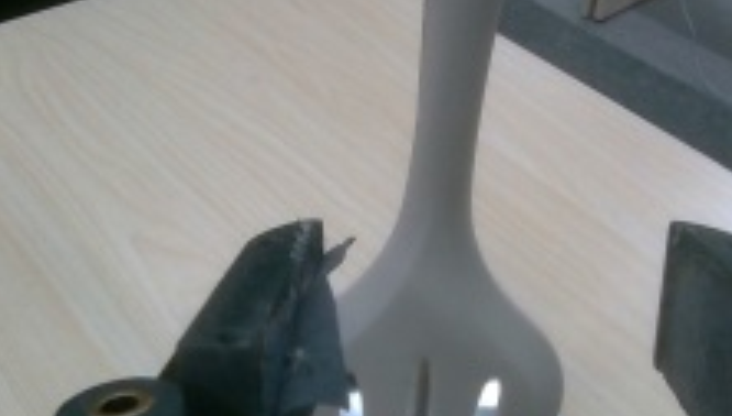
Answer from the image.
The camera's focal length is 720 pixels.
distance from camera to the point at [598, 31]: 2019 mm.
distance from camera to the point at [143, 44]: 600 mm.
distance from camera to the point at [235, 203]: 470 mm.
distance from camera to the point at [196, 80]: 565 mm.
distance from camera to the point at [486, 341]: 165 mm.
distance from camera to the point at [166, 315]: 404 mm.
